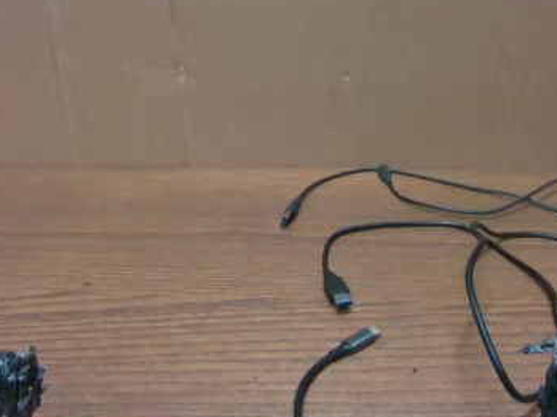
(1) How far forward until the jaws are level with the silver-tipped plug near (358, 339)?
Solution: Close to 21.1 centimeters.
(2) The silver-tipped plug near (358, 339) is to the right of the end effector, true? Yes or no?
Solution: Yes
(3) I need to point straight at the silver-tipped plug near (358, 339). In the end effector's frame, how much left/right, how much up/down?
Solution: It's 4.3 centimeters right and 17.2 centimeters down.
